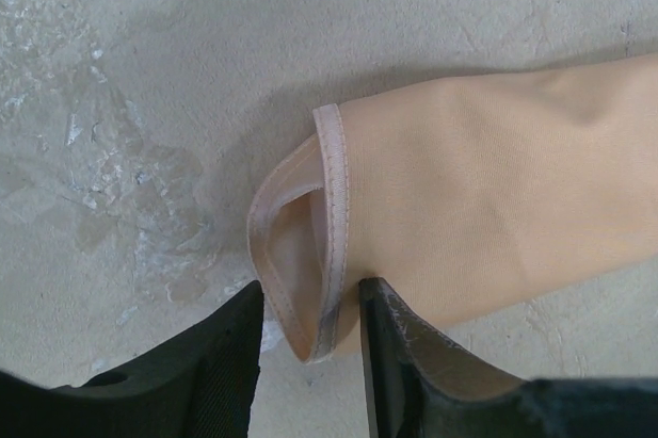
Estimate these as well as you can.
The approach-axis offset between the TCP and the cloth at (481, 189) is 2.2 centimeters.
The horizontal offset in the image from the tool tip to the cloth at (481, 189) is 5.2 centimeters to the right.
